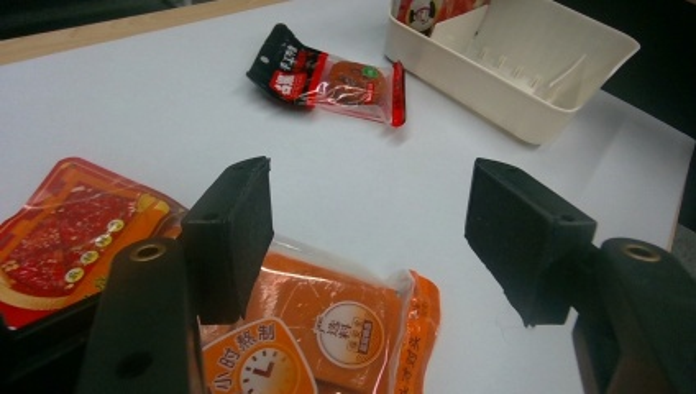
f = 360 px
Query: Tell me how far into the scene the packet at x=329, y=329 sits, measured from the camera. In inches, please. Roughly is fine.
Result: 7
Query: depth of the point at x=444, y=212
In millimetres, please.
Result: 289
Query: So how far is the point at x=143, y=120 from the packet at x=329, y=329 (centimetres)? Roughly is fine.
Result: 23
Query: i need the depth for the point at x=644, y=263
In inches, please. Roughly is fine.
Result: 3
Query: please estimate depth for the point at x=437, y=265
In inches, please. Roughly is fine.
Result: 10
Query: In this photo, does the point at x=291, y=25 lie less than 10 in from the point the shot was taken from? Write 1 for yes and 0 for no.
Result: 0
